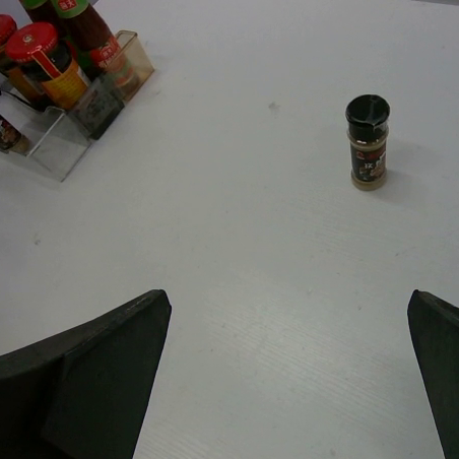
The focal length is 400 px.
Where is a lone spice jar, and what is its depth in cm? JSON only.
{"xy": [368, 142], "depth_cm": 38.2}
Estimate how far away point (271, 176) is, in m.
0.484
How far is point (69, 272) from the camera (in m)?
0.475
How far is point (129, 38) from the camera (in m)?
0.570
